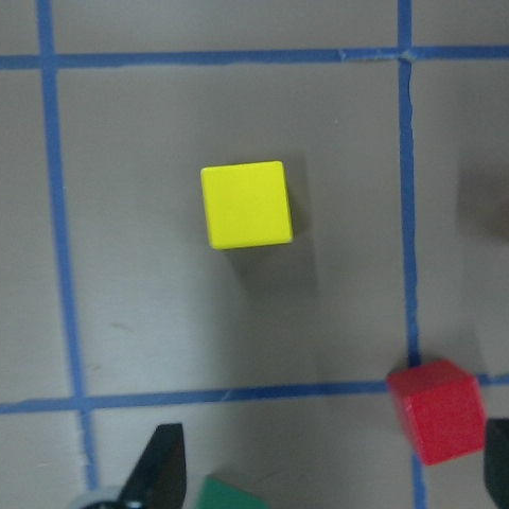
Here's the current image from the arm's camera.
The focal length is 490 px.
<question>Estimate the left/right move needed to align the gripper with the red block at [436, 397].
A) 8 cm to the right
B) 8 cm to the left</question>
<answer>A</answer>
<question>Is the red block at [436, 397] beyond where the jaws end up after a 6 cm advance along their pointing direction?
A) No
B) Yes</question>
<answer>B</answer>
